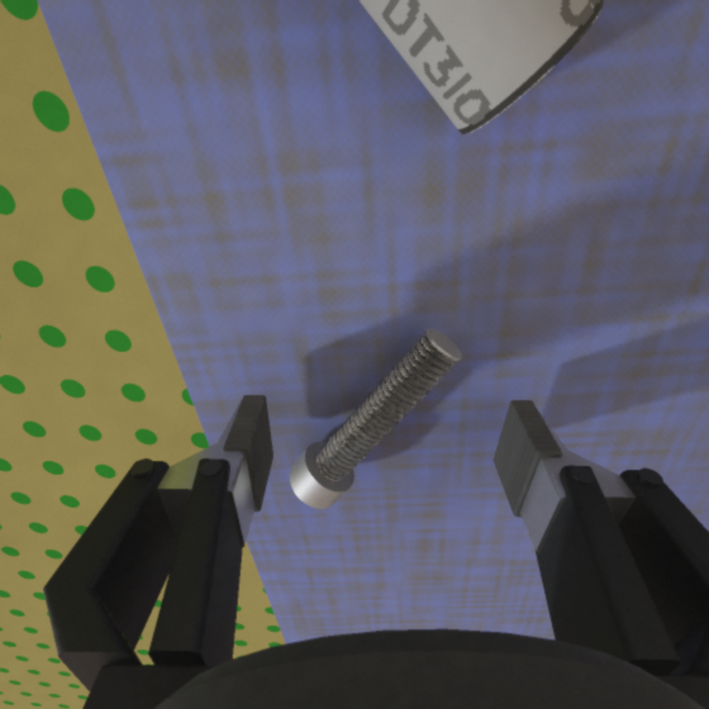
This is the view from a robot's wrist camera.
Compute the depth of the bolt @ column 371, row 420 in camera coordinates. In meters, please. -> Somewhere near 0.111m.
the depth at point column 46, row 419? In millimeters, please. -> Estimated at 132mm.
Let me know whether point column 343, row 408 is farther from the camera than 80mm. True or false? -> true
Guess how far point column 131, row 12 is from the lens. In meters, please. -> Its depth is about 0.076m.
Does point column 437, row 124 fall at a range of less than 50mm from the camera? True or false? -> false
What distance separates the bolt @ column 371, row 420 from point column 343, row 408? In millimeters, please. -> approx 18mm
